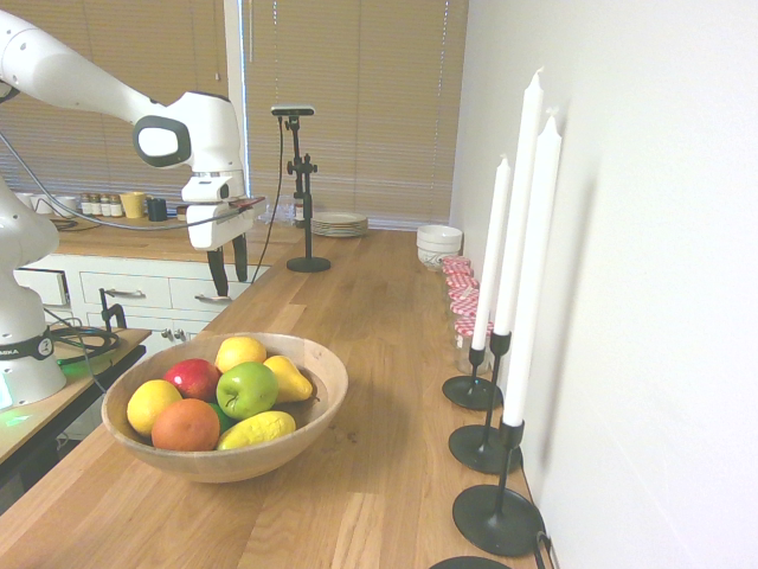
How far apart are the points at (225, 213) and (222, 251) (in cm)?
6.7
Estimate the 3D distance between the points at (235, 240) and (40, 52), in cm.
42.2
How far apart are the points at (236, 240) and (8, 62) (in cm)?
44.7
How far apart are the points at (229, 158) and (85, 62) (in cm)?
30.3
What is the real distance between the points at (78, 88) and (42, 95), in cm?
5.7
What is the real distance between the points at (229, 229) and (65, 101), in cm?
35.3
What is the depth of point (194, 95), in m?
0.76
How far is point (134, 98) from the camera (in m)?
0.87
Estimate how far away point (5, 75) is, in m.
0.77
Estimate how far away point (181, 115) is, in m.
0.77
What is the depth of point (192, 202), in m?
0.76
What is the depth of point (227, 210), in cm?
83.1
